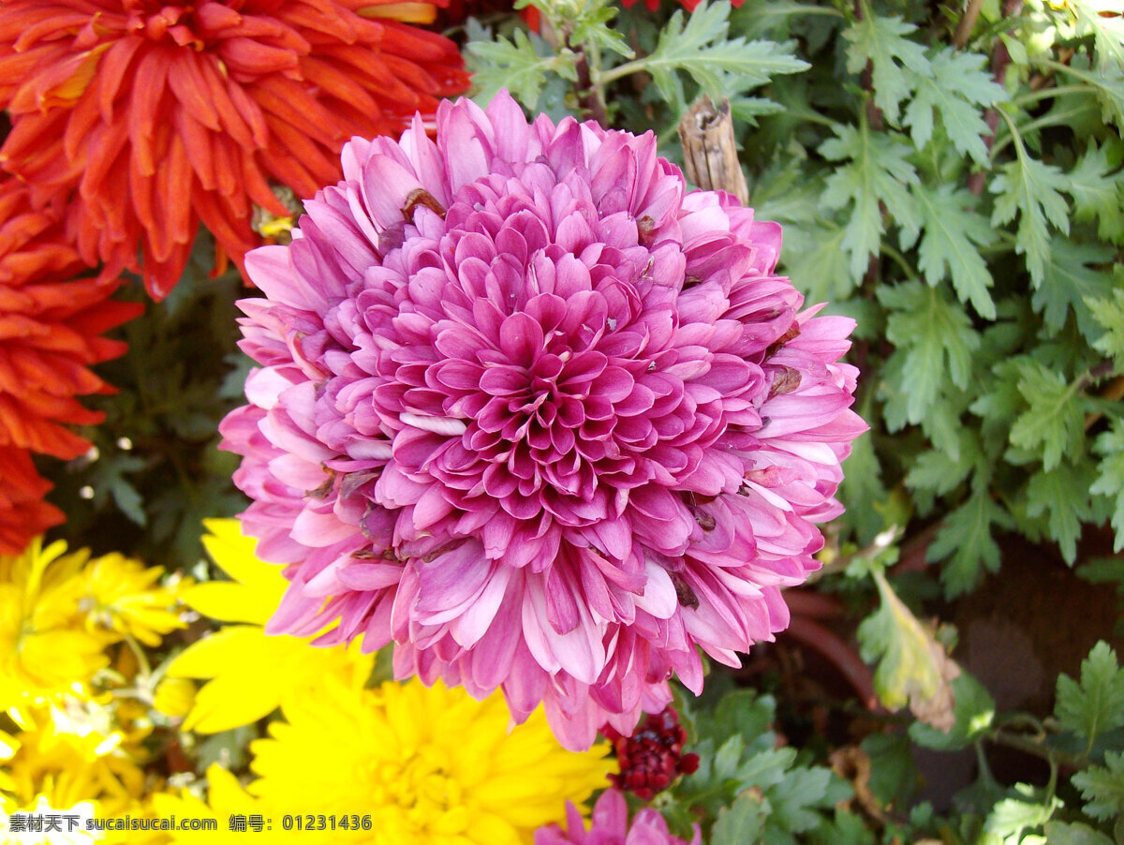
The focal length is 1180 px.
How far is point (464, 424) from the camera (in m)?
0.186
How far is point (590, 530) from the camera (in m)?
0.186
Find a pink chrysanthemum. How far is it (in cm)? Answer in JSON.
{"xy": [538, 417], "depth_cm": 18.6}
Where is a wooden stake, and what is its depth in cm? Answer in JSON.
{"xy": [712, 150], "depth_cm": 22.0}
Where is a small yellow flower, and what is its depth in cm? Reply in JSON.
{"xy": [246, 643], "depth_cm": 25.6}
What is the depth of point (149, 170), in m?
0.225
